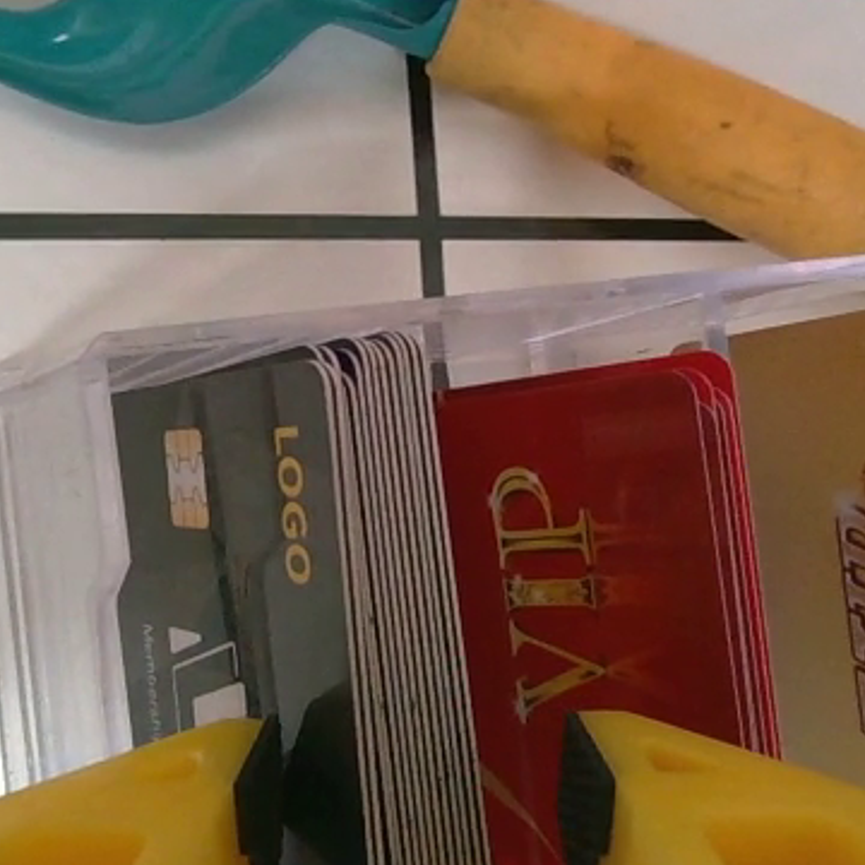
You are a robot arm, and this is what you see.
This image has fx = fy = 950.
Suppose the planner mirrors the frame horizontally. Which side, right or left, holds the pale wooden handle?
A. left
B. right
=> A
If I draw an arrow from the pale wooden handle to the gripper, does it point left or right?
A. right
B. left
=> B
